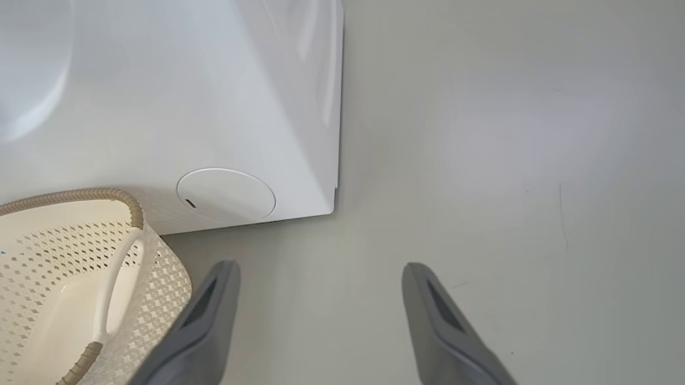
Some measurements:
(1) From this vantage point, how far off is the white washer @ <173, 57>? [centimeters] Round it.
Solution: around 28 cm
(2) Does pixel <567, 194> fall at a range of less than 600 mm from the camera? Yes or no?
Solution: yes
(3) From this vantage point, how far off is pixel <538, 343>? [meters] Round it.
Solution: around 0.34 m
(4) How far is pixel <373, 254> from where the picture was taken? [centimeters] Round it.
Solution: around 42 cm
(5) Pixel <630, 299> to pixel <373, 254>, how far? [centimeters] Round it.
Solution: around 22 cm
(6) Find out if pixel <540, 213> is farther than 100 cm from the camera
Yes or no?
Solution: no
